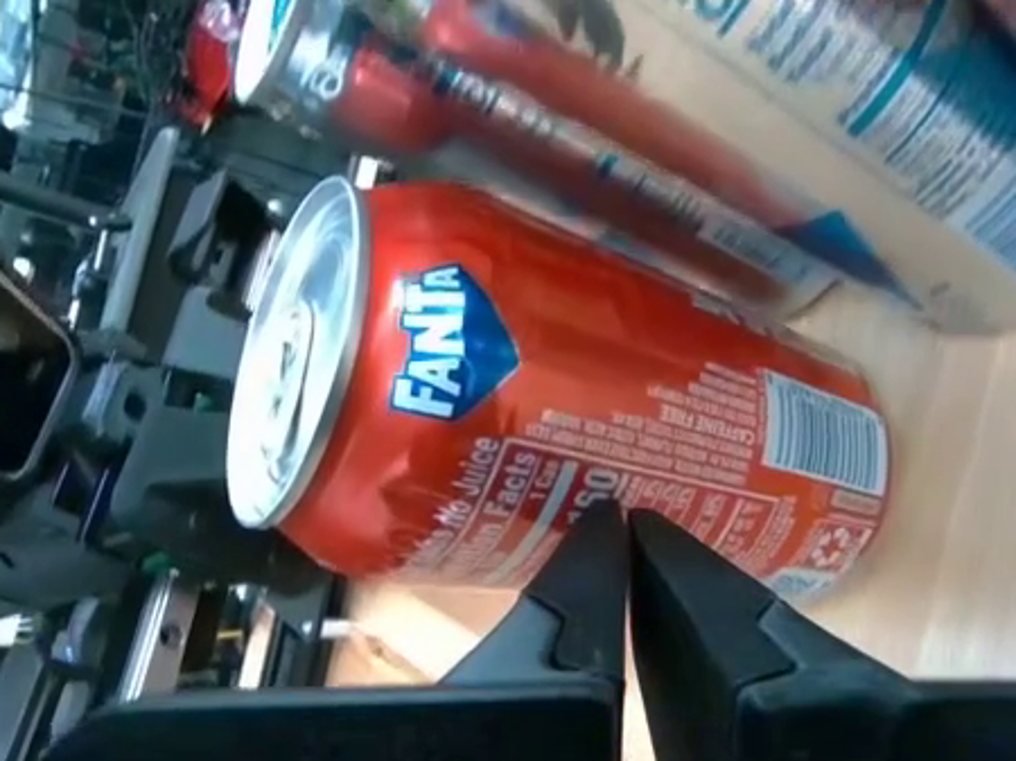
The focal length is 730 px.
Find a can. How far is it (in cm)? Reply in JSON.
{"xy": [493, 380], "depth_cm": 10.2}
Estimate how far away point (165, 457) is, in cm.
16.9
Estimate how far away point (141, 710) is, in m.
0.034
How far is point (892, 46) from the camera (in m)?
0.090
